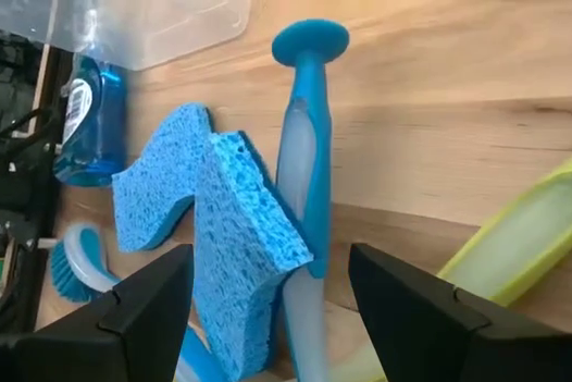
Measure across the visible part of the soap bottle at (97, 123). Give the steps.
Real size ≈ 5.0 cm
Edges: (65, 117), (124, 128)
Apparent size = √((124 − 65)² + (128 − 117)²) = 60 px
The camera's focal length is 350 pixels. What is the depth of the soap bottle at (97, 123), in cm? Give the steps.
Depth = focal length × real size / apparent size = 350 × 5.0 / 60 = 29.2 cm
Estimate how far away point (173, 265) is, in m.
0.09
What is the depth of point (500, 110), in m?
0.12
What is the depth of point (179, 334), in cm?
9.0
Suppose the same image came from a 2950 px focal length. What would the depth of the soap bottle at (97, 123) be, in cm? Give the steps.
Depth = focal length × real size / apparent size = 2950 × 5.0 / 60 = 245.8 cm
